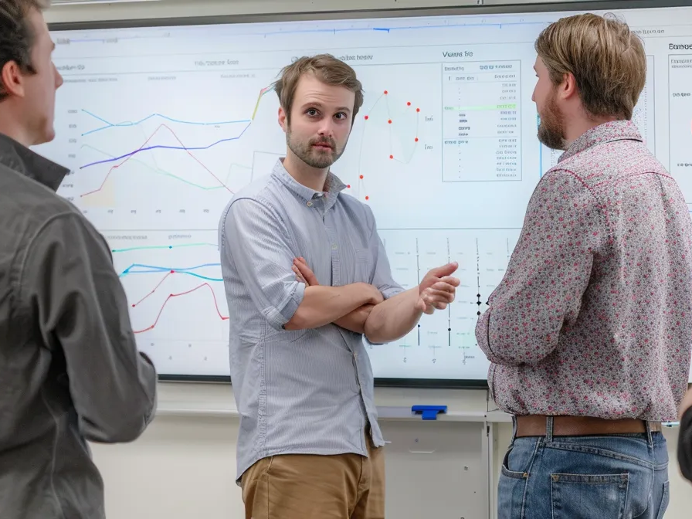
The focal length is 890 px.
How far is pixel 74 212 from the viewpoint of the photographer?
1244mm

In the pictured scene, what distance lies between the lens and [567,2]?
2.69 meters

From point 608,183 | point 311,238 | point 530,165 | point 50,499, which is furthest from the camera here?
point 530,165

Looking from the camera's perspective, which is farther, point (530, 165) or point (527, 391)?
point (530, 165)

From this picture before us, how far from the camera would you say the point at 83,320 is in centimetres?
120

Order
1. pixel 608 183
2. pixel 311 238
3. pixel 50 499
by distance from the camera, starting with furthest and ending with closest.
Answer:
1. pixel 311 238
2. pixel 608 183
3. pixel 50 499

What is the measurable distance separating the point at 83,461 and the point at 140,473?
1878 millimetres

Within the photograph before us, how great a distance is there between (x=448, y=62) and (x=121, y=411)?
184 cm

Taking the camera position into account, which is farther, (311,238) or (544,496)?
(311,238)

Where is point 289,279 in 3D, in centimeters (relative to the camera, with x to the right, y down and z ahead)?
(-13, 5, 204)

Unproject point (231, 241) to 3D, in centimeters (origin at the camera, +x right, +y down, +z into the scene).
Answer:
(-27, -4, 215)

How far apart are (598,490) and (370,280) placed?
0.87 m

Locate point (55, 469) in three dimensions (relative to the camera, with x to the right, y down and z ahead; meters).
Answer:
(-0.40, 0.29, 1.26)

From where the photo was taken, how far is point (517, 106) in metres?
2.72

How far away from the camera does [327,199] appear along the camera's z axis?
2.26 meters

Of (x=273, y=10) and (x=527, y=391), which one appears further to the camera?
(x=273, y=10)

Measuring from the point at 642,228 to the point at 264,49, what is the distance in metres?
1.63

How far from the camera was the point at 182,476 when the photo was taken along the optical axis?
3059 millimetres

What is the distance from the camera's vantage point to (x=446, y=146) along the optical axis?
2.78 meters

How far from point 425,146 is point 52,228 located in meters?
1.74

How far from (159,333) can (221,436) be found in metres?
0.41

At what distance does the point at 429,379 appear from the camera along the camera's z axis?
280 cm

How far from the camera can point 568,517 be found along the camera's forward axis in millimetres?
1665
